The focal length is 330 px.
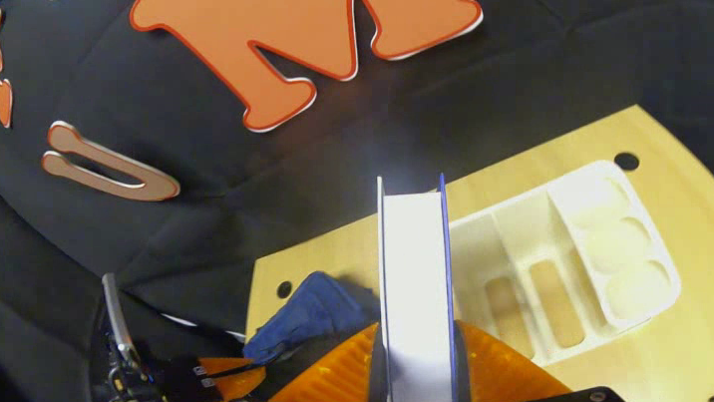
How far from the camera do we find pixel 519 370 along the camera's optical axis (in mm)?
87

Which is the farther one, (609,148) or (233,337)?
(233,337)

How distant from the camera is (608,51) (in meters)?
0.367

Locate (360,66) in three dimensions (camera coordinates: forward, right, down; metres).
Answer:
(0.386, 0.000, -0.199)

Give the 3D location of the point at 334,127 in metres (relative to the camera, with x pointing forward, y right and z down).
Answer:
(0.468, -0.036, -0.124)

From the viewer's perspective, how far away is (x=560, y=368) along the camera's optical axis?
38.2 centimetres

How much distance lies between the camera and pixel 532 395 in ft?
0.229

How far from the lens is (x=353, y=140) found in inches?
19.59

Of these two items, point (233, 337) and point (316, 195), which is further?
point (233, 337)

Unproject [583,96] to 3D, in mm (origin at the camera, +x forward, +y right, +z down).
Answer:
(467, 425, -229)

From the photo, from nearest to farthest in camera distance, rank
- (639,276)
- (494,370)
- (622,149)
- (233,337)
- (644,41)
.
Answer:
(494,370)
(639,276)
(644,41)
(622,149)
(233,337)

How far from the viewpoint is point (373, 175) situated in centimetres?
57.8

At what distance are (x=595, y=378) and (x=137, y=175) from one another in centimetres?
84.6

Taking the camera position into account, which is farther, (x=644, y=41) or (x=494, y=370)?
(x=644, y=41)

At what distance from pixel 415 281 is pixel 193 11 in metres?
0.390

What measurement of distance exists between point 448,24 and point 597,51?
11.48 inches

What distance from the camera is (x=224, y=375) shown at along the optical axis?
0.303 metres

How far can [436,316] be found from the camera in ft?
0.445

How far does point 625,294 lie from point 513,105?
0.383m

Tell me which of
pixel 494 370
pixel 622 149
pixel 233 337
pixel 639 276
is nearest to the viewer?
pixel 494 370

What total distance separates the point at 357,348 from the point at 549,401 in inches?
3.26

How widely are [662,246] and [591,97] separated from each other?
15.25 inches

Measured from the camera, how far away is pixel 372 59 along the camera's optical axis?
0.379 meters
